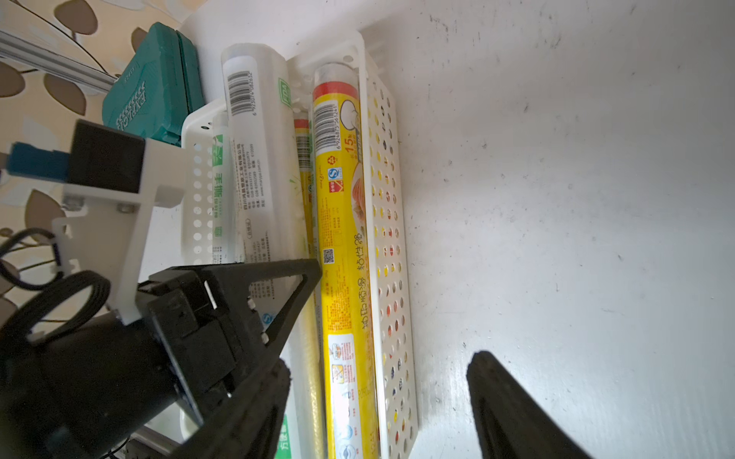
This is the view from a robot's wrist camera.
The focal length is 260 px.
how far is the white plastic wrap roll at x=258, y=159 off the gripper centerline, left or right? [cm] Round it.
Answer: My estimate is 8cm to the left.
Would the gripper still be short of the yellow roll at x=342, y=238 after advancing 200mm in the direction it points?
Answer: No
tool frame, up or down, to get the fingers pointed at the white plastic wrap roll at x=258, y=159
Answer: The gripper should go up.
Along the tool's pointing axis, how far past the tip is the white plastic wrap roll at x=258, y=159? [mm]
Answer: 129mm in the pointing direction.
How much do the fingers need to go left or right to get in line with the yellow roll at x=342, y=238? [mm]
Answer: It's 24mm to the left.
